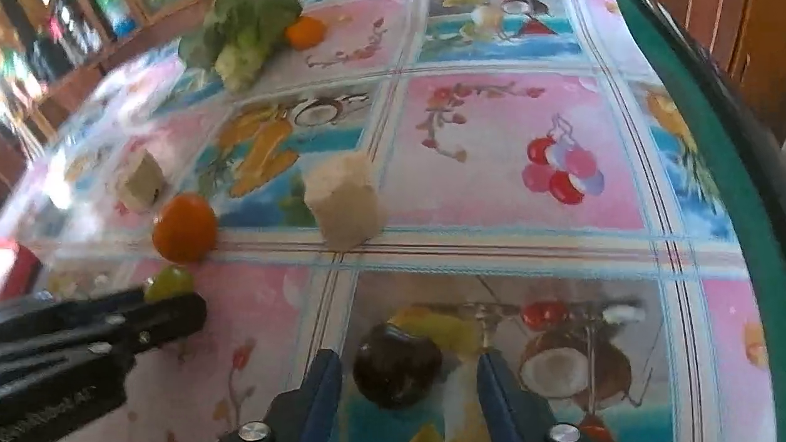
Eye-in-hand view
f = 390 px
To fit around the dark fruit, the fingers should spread 2.7 centimeters.
